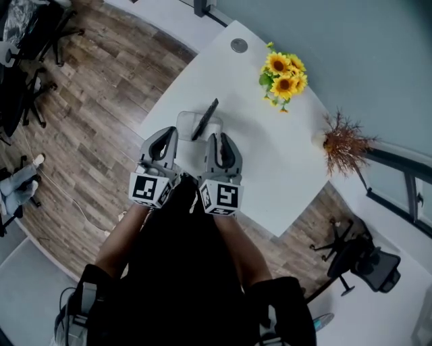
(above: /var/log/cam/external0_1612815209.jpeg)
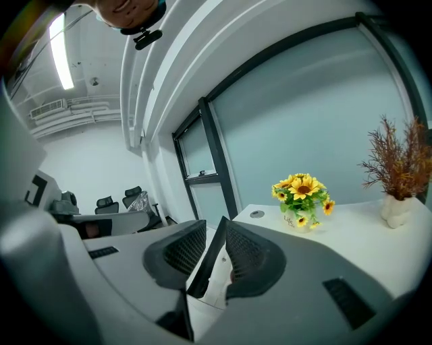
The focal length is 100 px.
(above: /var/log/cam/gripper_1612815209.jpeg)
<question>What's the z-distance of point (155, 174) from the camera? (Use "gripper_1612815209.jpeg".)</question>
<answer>Roughly 2.03 metres</answer>
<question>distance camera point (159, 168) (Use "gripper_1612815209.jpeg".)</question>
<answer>Roughly 1.84 metres</answer>
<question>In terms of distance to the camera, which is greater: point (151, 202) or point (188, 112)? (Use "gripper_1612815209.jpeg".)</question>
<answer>Point (151, 202)</answer>
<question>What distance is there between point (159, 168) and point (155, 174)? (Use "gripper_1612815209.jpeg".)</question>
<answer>Roughly 0.33 metres</answer>
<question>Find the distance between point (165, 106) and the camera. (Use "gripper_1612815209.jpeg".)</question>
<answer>Roughly 1.16 metres</answer>
